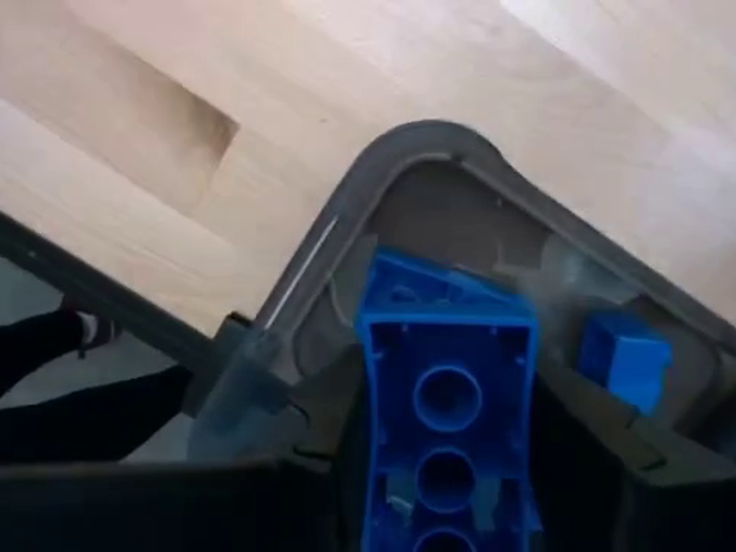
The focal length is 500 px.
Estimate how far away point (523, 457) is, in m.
0.086
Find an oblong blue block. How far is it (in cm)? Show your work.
Pixel: (445, 384)
Edges: (414, 398), (479, 398)
Apparent span = 479 - 414 = 65 px
Physical span: about 1.1 cm
Distance = focal length * physical span / apparent span = 500 * 1.1 / 65 = 8.5 cm
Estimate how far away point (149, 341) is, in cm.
22.7
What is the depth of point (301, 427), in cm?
6.7
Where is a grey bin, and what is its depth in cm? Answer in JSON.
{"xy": [419, 146], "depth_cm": 20.1}
